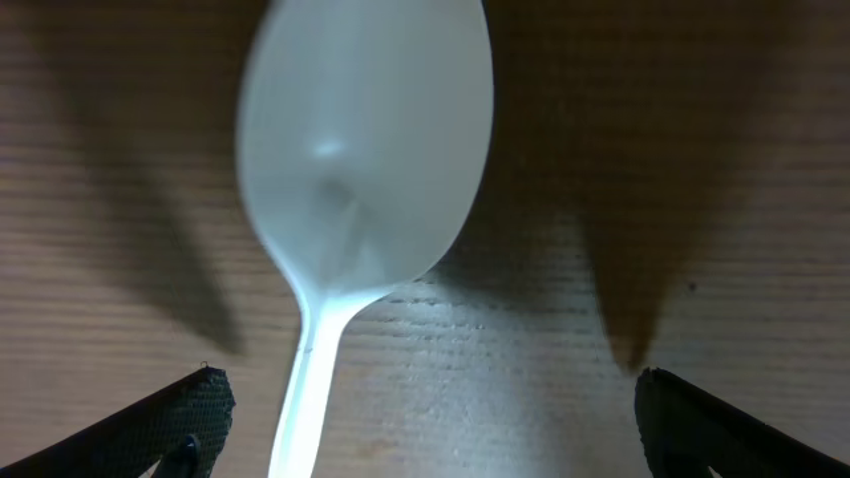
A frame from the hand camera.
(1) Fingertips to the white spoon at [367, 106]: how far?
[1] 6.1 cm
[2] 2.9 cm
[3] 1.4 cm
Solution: [1] 6.1 cm
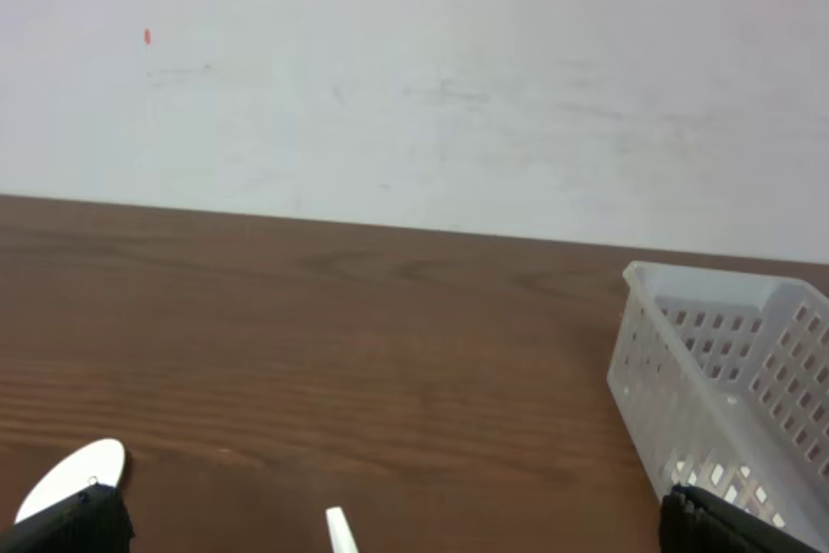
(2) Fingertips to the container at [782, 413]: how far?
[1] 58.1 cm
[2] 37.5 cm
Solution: [2] 37.5 cm
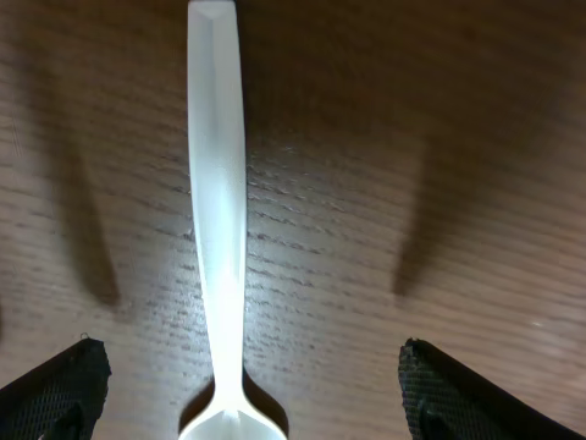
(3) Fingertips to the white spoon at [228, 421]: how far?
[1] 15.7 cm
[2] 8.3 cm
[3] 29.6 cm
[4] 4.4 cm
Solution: [4] 4.4 cm
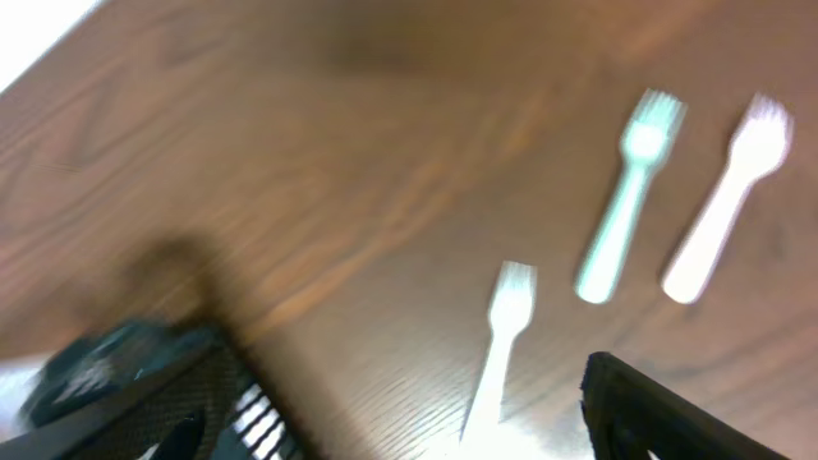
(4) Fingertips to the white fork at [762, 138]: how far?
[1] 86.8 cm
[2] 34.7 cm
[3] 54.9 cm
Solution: [2] 34.7 cm
